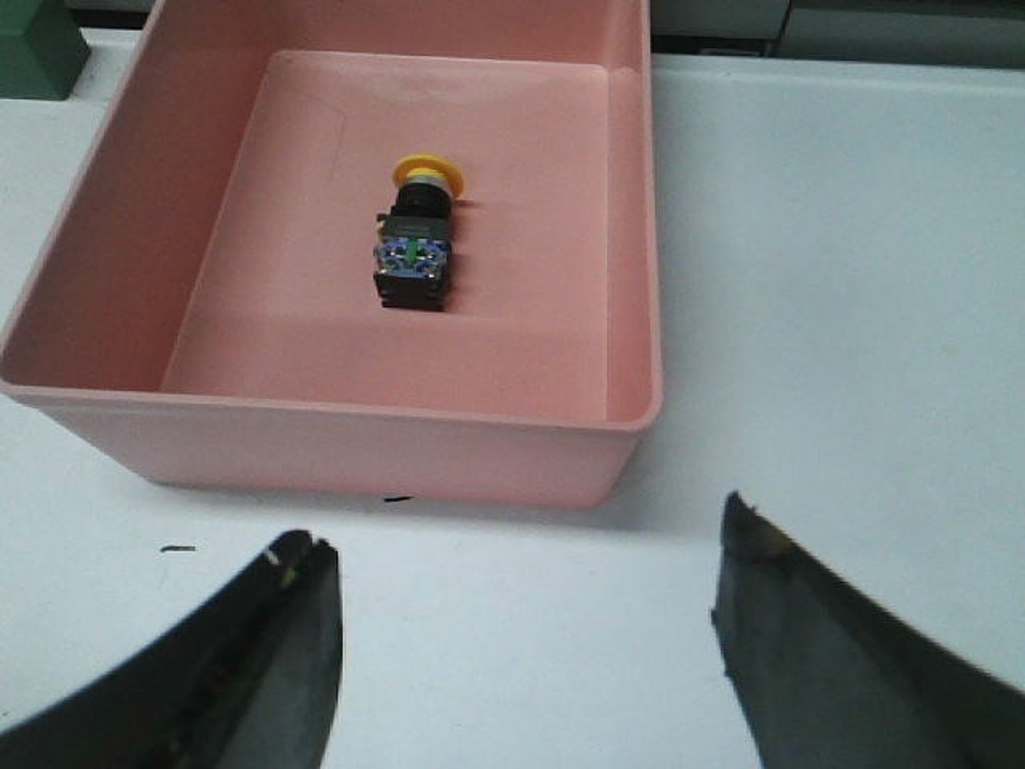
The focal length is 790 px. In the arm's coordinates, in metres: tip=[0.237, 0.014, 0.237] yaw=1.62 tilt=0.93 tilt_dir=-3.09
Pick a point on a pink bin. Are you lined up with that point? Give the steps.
Pink bin: pixel (200, 327)
Going straight down, the gripper lands at: (531, 768)
Offset right in the picture ~ -0.160 m
Offset up in the picture ~ 0.199 m
Picture right, in the arm's axes = (cos(yaw), sin(yaw)) = (cos(1.62), sin(1.62)) = (-0.049, 0.999)
Picture up, in the arm's axes = (-sin(yaw), cos(yaw)) = (-0.999, -0.049)
Move = offset right * picture right + offset up * picture up = -0.160 * (-0.049, 0.999) + 0.199 * (-0.999, -0.049) = (-0.191, -0.170) m
Goal = tip + move = (0.237, 0.014) + (-0.191, -0.170) = (0.046, -0.156) m
Length of the move = sqrt((-0.191)**2 + (-0.170)**2) = 0.256 m
Lined up (within 0.02 m)? 0.256 >= 0.02, so no
